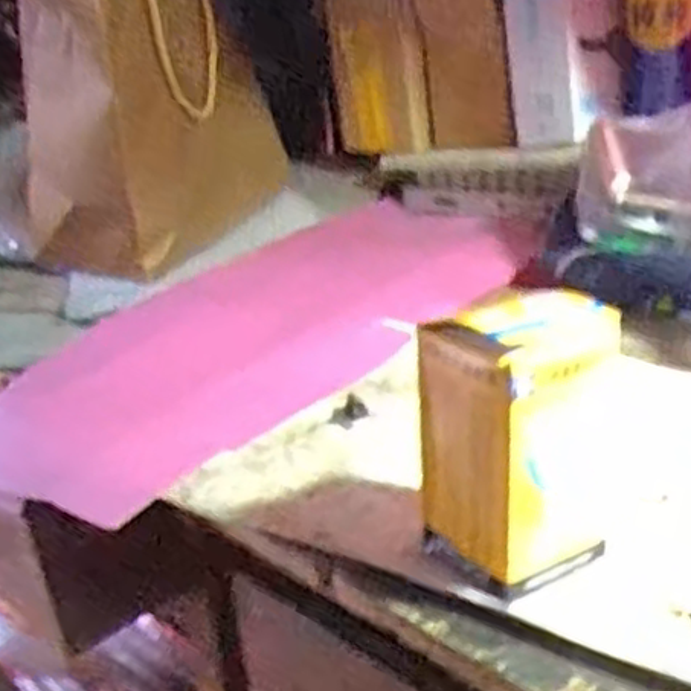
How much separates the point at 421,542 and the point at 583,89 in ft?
1.783

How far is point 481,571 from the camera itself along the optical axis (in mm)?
453

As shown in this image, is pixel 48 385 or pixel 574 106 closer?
pixel 48 385

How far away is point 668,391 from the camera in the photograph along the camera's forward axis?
62.2 cm

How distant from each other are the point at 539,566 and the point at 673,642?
0.067m

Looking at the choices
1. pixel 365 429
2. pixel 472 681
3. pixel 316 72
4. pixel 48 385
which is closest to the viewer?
pixel 472 681

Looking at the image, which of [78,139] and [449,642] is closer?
[449,642]

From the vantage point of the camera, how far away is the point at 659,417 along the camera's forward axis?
1.921 ft

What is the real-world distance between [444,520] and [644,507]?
4.36 inches

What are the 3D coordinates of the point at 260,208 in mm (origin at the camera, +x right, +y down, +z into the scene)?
(-93, -149, 1086)

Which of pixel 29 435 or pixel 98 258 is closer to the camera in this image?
pixel 29 435

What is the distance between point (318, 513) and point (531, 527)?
0.138m

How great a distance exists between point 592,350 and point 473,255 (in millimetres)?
419

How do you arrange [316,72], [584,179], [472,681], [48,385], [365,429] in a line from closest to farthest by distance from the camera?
[472,681]
[365,429]
[48,385]
[584,179]
[316,72]

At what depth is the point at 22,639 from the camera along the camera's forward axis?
123.9cm

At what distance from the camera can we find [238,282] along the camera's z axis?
75.4cm

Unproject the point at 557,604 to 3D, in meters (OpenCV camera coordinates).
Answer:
(0.095, 0.117, 0.437)

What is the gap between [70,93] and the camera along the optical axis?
87.9cm

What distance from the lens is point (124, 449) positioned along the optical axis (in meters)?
0.727

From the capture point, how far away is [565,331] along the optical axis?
1.387 feet

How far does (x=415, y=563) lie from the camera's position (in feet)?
1.582

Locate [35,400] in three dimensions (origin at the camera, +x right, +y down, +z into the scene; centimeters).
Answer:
(-22.0, 3.9, 70.4)

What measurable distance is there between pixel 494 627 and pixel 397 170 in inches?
27.20
